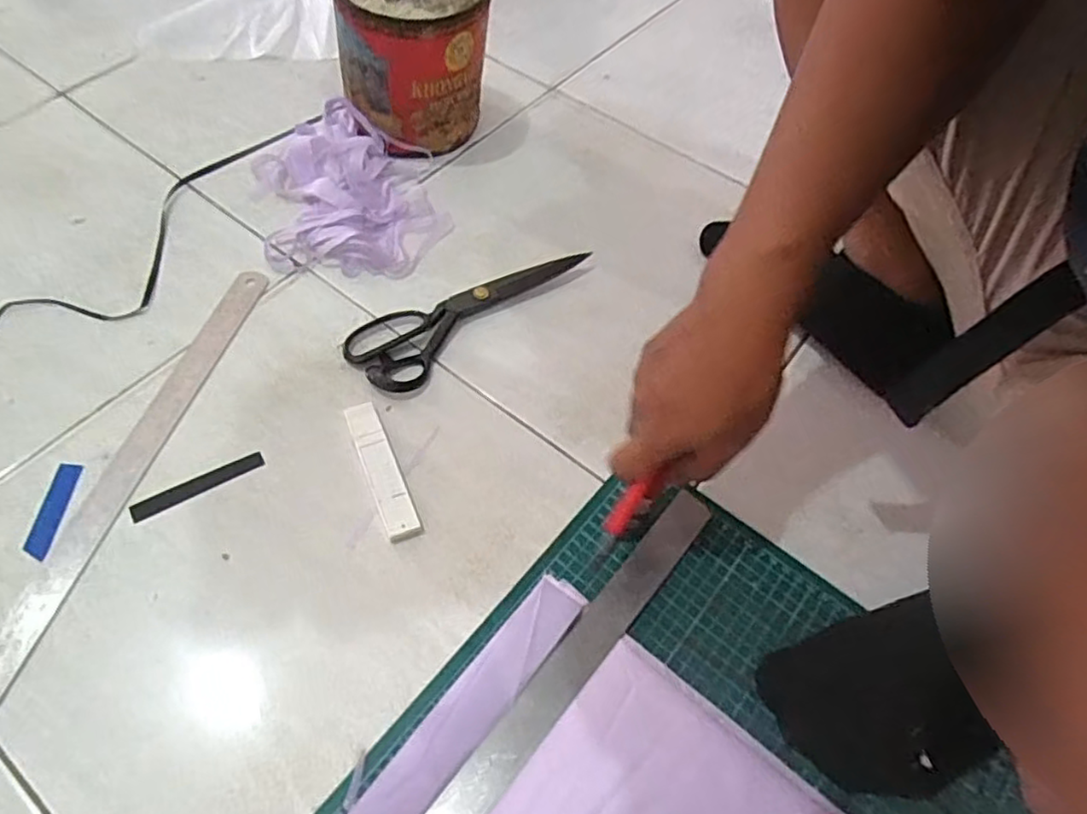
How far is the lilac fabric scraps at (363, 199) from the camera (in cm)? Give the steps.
Opposite edges: (289, 136), (401, 278)
Physical size: about 18.2 cm
Size in the image = sqrt((401 - 289)^2 + (278 - 136)^2) = 181 px
Focal length: about 650 px
Depth = focal length * physical size / size in the image = 650 * 18.2 / 181 = 65.4 cm
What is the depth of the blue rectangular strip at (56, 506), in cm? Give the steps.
Opposite edges: (72, 463), (32, 558)
Physical size: about 7.6 cm
Size in the image = sqrt((72 - 32)^2 + (558 - 463)^2) = 103 px
Depth = focal length * physical size / size in the image = 650 * 7.6 / 103 = 48.0 cm
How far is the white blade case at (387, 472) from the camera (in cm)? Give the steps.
Opposite edges: (358, 404), (406, 538)
Physical size: about 11.0 cm
Size in the image = sqrt((406 - 358)^2 + (538 - 404)^2) = 142 px
Depth = focal length * physical size / size in the image = 650 * 11.0 / 142 = 50.4 cm
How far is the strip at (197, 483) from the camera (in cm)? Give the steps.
Opposite edges: (129, 516), (263, 457)
Physical size: about 11.1 cm
Size in the image = sqrt((263 - 129)^2 + (516 - 457)^2) = 146 px
Depth = focal length * physical size / size in the image = 650 * 11.1 / 146 = 49.4 cm
